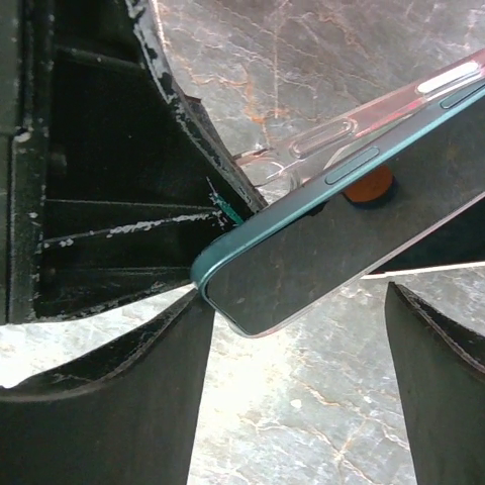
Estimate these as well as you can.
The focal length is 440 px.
Which side would I find the phone located at (463, 143) on relative to my fingers, left or right? Format: JSON
Answer: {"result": "right"}
Find the distance between the phone located at (463, 143) and the camera. In m, please. Format: JSON
Answer: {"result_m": 0.136}
